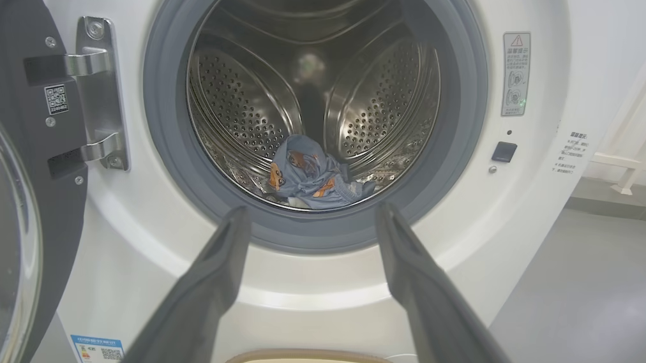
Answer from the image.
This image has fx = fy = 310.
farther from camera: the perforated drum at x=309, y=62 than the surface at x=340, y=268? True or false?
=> True.
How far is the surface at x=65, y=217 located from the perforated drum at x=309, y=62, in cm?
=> 43.5 cm.
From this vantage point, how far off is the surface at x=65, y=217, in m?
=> 0.241 m.
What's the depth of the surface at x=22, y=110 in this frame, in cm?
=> 18.3 cm.
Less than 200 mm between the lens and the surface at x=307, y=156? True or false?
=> False.
